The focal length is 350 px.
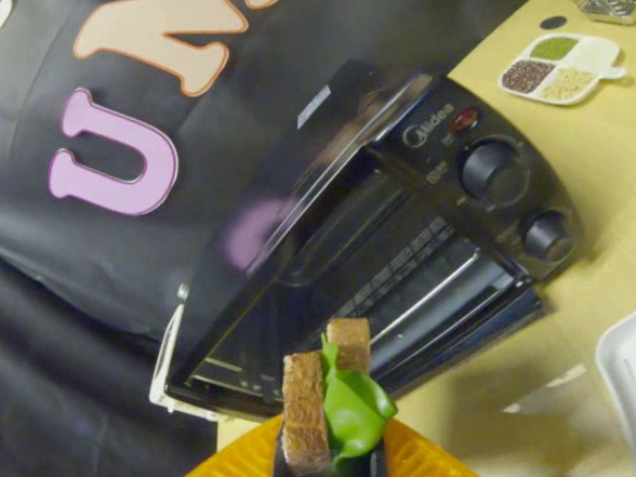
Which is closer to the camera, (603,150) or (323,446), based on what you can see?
(323,446)

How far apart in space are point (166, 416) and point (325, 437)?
0.839 m

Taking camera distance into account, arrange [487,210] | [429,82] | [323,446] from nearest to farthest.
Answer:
[323,446] → [429,82] → [487,210]

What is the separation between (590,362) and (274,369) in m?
0.289

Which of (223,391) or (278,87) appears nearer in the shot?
(223,391)

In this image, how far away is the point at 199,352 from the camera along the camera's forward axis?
254mm

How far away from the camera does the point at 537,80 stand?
33.8 centimetres

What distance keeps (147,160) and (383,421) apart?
720 mm

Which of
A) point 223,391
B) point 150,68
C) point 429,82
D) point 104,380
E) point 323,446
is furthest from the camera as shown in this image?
point 104,380

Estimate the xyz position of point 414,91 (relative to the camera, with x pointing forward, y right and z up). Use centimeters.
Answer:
(15.2, 4.5, 8.2)

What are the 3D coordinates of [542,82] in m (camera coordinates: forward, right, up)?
(0.328, 0.265, 0.229)

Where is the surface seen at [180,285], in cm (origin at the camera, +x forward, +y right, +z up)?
(85.1, -35.3, -12.8)

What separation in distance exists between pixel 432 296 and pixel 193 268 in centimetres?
68.2

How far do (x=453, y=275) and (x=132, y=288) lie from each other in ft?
2.649

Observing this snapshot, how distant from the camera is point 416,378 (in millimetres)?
269

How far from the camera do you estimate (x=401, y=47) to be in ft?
1.771

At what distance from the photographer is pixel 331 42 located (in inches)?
21.16

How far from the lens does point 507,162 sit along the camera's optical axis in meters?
0.152

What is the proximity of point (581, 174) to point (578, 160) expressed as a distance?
21 mm

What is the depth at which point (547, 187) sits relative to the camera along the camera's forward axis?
0.178 meters

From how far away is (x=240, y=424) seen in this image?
50.3 cm

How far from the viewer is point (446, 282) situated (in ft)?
0.904

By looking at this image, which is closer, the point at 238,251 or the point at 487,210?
the point at 487,210
